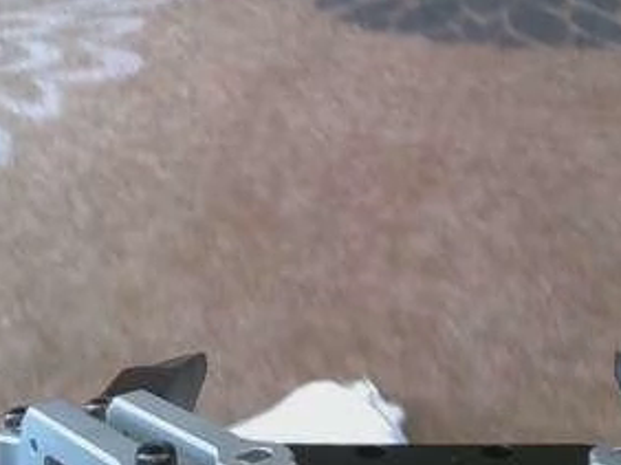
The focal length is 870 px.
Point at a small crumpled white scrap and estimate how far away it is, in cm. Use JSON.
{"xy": [320, 408], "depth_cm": 25.3}
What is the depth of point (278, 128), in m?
0.42
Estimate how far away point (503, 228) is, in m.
0.35
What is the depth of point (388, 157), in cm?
39.8
